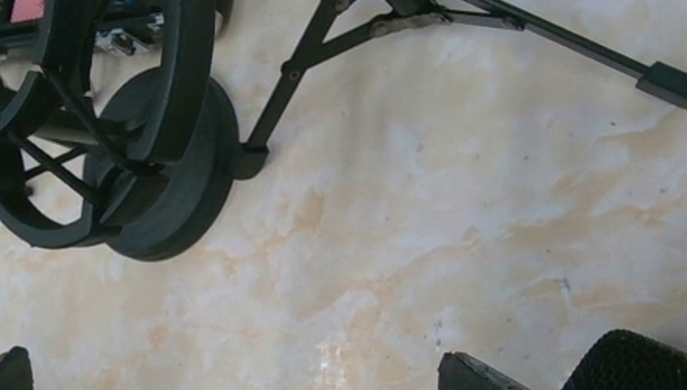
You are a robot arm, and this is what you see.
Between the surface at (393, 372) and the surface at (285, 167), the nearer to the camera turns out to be the surface at (393, 372).
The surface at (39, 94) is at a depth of 5.3in.
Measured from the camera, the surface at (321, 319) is 11.9in away.
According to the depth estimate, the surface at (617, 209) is 10.0in from the camera.
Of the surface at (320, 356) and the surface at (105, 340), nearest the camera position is the surface at (320, 356).
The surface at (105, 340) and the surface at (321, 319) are 5.8in apart.
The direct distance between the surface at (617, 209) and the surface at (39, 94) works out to 7.8in.
